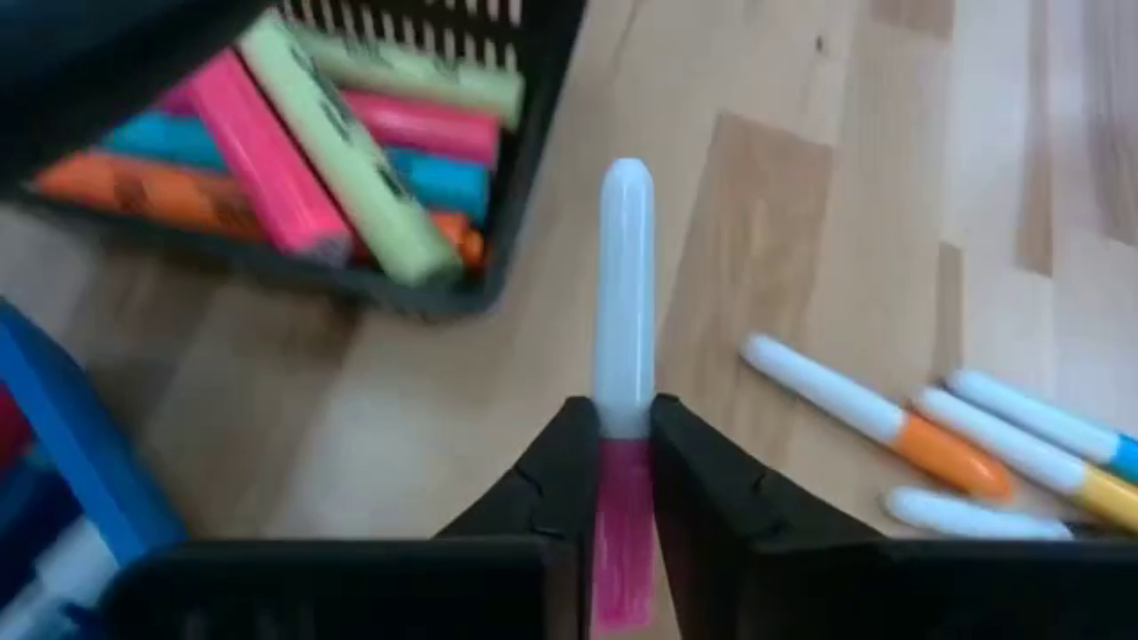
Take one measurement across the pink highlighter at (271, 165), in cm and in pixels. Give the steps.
Real size ~ 1.7 cm
Endpoints: (242, 185), (298, 148)
Size in pixels = sqrt((298 - 242)**2 + (185 - 148)**2) = 67 px
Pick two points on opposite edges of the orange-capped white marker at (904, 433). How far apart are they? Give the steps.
Real size ~ 9.0 cm
Endpoints: (741, 347), (1013, 491)
Size in pixels = sqrt((1013 - 741)**2 + (491 - 347)**2) = 308 px
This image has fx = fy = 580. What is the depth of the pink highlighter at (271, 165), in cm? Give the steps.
Distance = focal length * real size / size in pixels = 580 * 1.7 / 67 = 14.7 cm
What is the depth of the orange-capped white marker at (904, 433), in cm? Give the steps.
Distance = focal length * real size / size in pixels = 580 * 9.0 / 308 = 16.9 cm
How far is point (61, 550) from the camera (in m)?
0.128
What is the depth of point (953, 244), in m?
0.208
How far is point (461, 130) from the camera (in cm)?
17.7
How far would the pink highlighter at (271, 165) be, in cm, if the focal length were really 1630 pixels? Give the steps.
Distance = focal length * real size / size in pixels = 1630 * 1.7 / 67 = 41.4 cm
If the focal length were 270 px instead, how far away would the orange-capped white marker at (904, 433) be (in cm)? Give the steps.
Distance = focal length * real size / size in pixels = 270 * 9.0 / 308 = 7.9 cm
